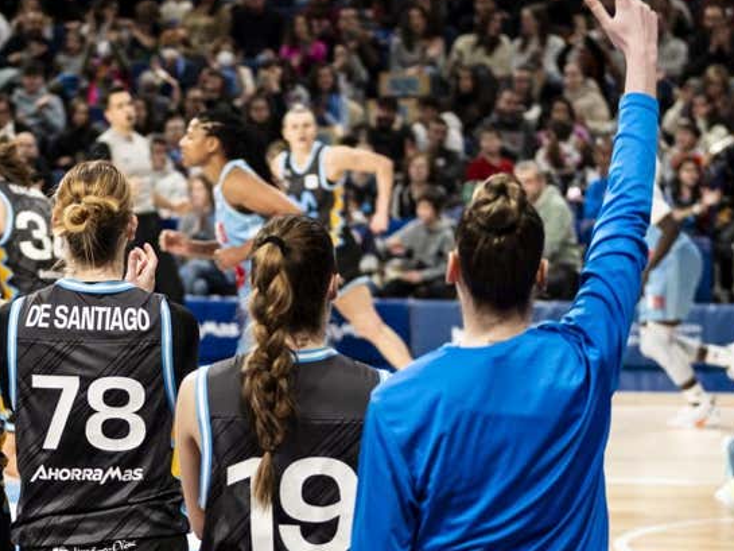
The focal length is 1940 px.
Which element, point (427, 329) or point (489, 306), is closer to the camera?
point (489, 306)

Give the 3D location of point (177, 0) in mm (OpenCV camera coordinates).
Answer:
(-1963, -2842, 19977)

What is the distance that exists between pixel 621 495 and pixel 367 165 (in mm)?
2920

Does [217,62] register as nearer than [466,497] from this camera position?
No

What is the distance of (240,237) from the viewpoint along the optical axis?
11.1m

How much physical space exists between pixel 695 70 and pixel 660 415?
5.22m

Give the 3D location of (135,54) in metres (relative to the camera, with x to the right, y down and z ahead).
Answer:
(-2.32, -2.21, 19.35)

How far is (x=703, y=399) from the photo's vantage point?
534 inches

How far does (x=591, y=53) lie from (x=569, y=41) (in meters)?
0.46

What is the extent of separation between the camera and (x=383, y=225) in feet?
44.6

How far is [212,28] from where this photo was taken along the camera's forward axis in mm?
19595

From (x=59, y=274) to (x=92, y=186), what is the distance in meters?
4.24

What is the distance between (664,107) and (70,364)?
46.8 feet

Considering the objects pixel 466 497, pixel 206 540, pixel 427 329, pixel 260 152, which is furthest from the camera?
pixel 427 329

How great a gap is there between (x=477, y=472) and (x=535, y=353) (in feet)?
0.79

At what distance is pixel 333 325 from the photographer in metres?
16.3

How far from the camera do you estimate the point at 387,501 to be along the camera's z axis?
346 centimetres

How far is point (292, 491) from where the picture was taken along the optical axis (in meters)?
4.32

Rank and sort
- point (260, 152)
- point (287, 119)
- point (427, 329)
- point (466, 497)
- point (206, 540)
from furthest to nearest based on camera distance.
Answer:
point (427, 329)
point (287, 119)
point (260, 152)
point (206, 540)
point (466, 497)

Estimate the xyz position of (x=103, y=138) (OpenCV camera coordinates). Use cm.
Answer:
(-231, -120, 1688)

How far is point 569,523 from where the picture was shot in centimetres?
359

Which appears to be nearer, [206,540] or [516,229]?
[516,229]

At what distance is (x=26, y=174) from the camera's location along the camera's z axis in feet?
31.1
